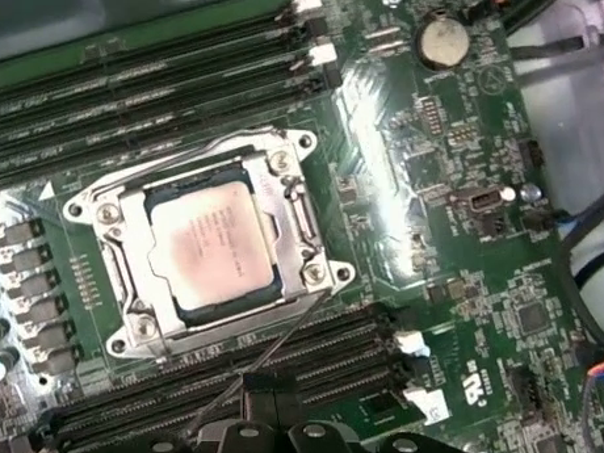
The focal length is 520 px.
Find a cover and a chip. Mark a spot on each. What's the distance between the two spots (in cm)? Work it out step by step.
Cover: pixel (285, 213), depth ≈ 20.4 cm
Chip: pixel (213, 248), depth ≈ 20.0 cm
Difference in the image plane ≈ 3.1 cm
Depth difference = 20.4 − 20.0 = 0.4 cm
Total distance = √(difference in the image plane² + depth difference²) = √(3.1² + 0.4²) = 3.1 cm
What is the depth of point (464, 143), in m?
0.217
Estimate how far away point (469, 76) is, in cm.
21.7
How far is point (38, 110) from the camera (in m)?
0.197
